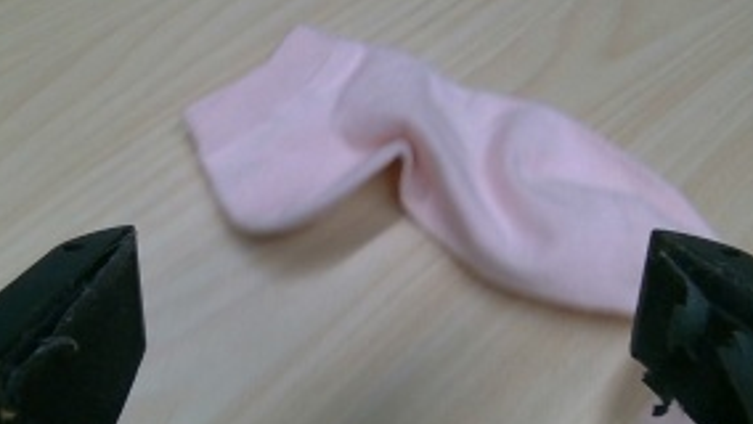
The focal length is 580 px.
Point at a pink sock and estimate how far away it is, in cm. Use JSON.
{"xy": [536, 202], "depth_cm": 17.5}
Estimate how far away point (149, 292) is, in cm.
17.5
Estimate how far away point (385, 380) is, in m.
0.166
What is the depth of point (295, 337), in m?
0.171
